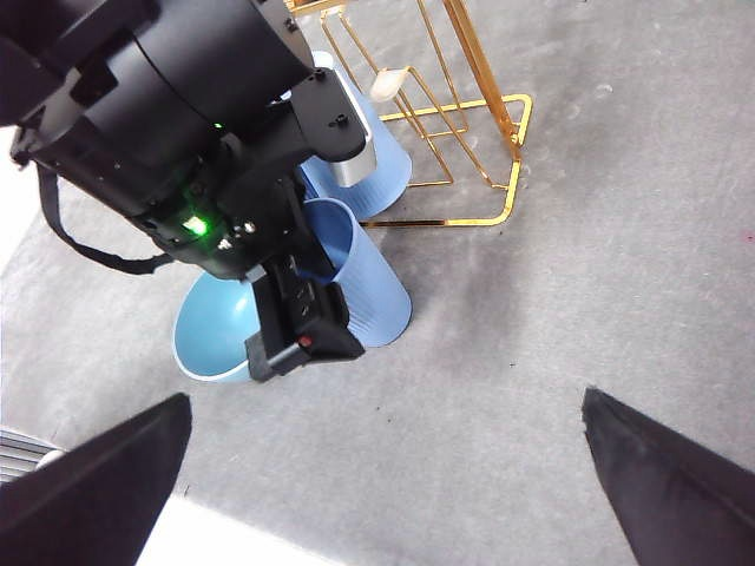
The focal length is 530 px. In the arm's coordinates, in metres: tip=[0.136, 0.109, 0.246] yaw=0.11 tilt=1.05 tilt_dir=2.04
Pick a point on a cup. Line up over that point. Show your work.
Cup: at (367, 296)
Spot straight below the gripper: (610, 537)
Error right in the picture ≈ -0.105 m
Error up in the picture ≈ 0.140 m
Picture right, in the arm's axes = (cos(yaw), sin(yaw)) = (cos(0.11), sin(0.11)) = (0.994, 0.110)
Picture up, in the arm's axes = (-sin(yaw), cos(yaw)) = (-0.110, 0.994)
Move = error right × picture right + error up × picture up = -0.105 × (0.994, 0.110) + 0.140 × (-0.110, 0.994) = (-0.120, 0.128) m
Goal = tip + move = (0.136, 0.109) + (-0.120, 0.128) = (0.016, 0.237) m
Distance to move = √((-0.120)² + 0.128²) = 0.175 m
Already lined up (within 0.02 m)? 0.175 ≥ 0.02, so no
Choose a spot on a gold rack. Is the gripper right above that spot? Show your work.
Gold rack: at (483, 74)
Spot straight below the gripper: (610, 537)
Error right in the picture ≈ 0.000 m
Error up in the picture ≈ 0.272 m
Picture right, in the arm's axes = (cos(yaw), sin(yaw)) = (cos(0.11), sin(0.11)) = (0.994, 0.110)
Picture up, in the arm's axes = (-sin(yaw), cos(yaw)) = (-0.110, 0.994)
Move = error right × picture right + error up × picture up = 0.000 × (0.994, 0.110) + 0.272 × (-0.110, 0.994) = (-0.030, 0.270) m
Goal = tip + move = (0.136, 0.109) + (-0.030, 0.270) = (0.106, 0.379) m
Distance to move = √((-0.030)² + 0.270²) = 0.272 m
Lined up (within 0.02 m)? 0.272 ≥ 0.02, so no
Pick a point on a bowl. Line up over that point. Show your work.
Bowl: at (214, 342)
Spot straight below the gripper: (610, 537)
Error right in the picture ≈ -0.289 m
Error up in the picture ≈ 0.170 m
Picture right, in the arm's axes = (cos(yaw), sin(yaw)) = (cos(0.11), sin(0.11)) = (0.994, 0.110)
Picture up, in the arm's axes = (-sin(yaw), cos(yaw)) = (-0.110, 0.994)
Move = error right × picture right + error up × picture up = -0.289 × (0.994, 0.110) + 0.170 × (-0.110, 0.994) = (-0.306, 0.137) m
Goal = tip + move = (0.136, 0.109) + (-0.306, 0.137) = (-0.170, 0.246) m
Distance to move = √((-0.306)² + 0.137²) = 0.335 m
Already lined up (within 0.02 m)? 0.335 ≥ 0.02, so no
